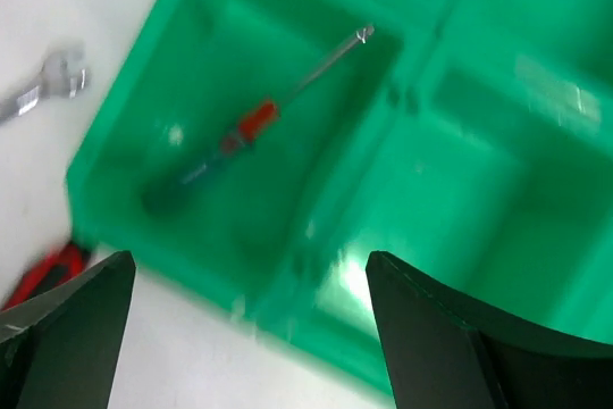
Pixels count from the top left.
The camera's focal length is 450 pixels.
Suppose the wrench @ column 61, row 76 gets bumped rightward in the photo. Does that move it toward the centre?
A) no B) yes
B)
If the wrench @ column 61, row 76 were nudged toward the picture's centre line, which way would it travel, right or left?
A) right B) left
A)
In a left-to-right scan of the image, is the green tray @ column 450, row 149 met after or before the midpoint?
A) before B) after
B)
